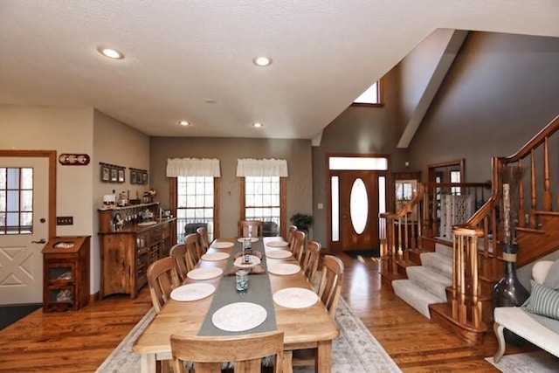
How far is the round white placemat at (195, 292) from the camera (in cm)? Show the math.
Edges: (169, 295), (215, 289)
Real size ≈ 33.7 cm
Size in pixels = sqrt((215 - 169)^2 + (295 - 289)^2) = 46 px
Focal length ≈ 250 px
Depth = focal length * real size / size in pixels = 250 * 33.7 / 46 = 183.2 cm
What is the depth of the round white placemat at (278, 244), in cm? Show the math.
Edges: (265, 244), (288, 244)
Real size ≈ 29.7 cm
Size in pixels = 288 - 265 = 23 px
Depth = focal length * real size / size in pixels = 250 * 29.7 / 23 = 322.8 cm
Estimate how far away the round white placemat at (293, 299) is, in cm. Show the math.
Edges: (272, 297), (319, 297)
Real size ≈ 31.9 cm
Size in pixels = 319 - 272 = 47 px
Depth = focal length * real size / size in pixels = 250 * 31.9 / 47 = 169.7 cm
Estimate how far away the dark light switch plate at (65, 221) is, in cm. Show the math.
Edges: (55, 221), (73, 220)
Real size ≈ 23.8 cm
Size in pixels = sqrt((73 - 55)^2 + (221 - 220)^2) = 18 px
Depth = focal length * real size / size in pixels = 250 * 23.8 / 18 = 330.6 cm
